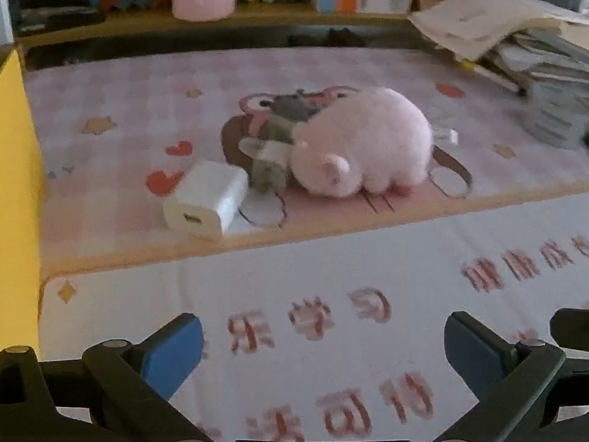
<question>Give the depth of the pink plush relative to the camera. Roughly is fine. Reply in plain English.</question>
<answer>In camera coordinates, the pink plush has a depth of 307mm.</answer>
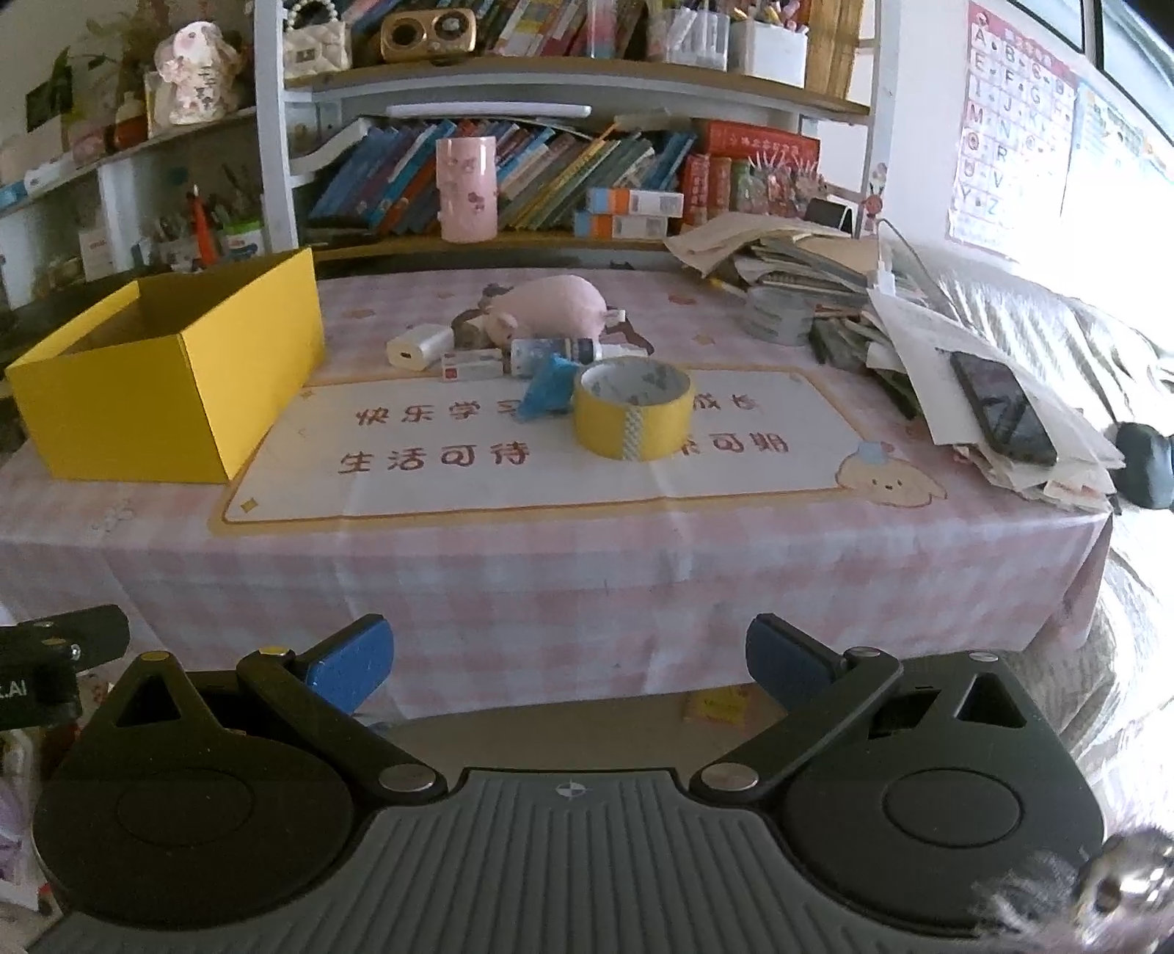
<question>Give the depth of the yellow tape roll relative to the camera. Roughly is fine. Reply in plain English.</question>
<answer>In camera coordinates, the yellow tape roll has a depth of 364mm.</answer>
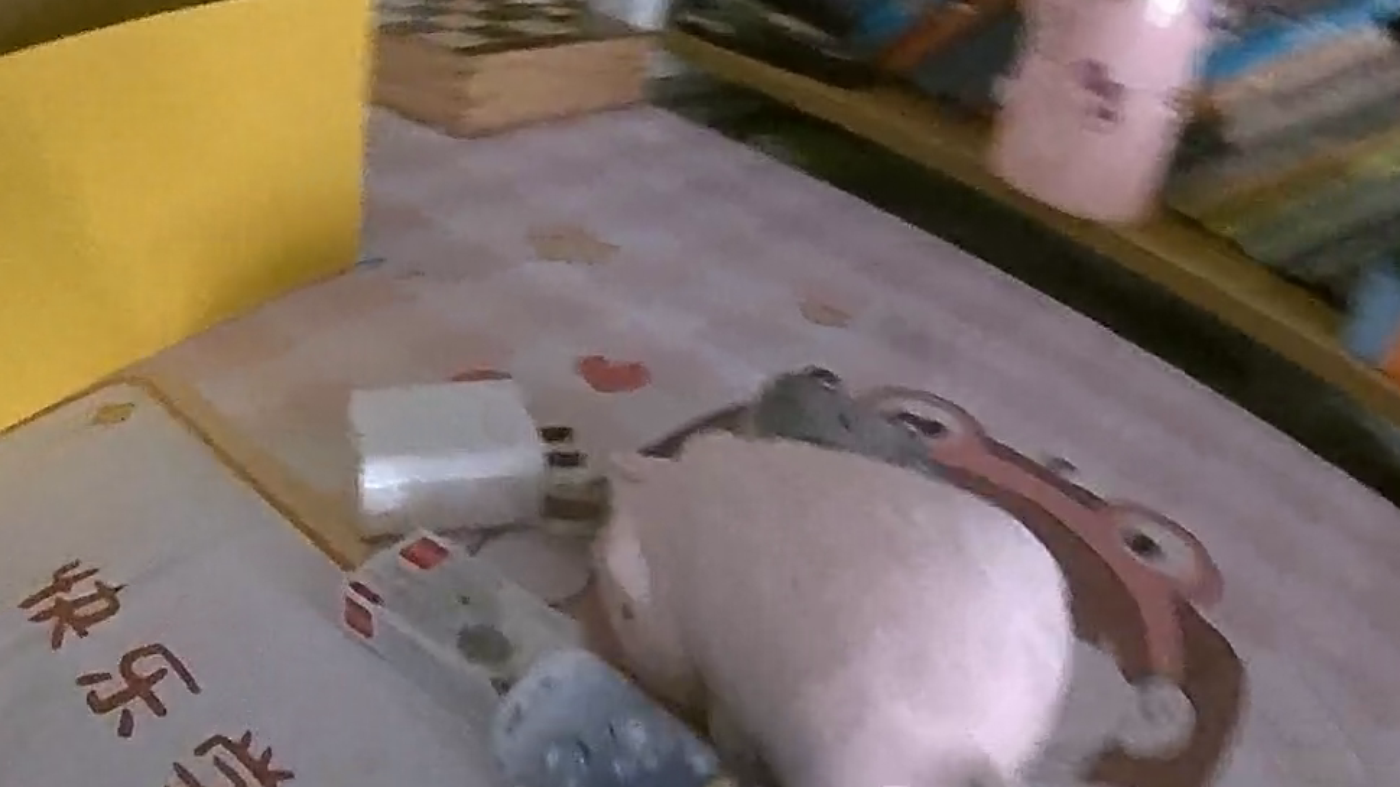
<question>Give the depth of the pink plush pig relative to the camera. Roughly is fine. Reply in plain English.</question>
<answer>In camera coordinates, the pink plush pig has a depth of 207mm.</answer>
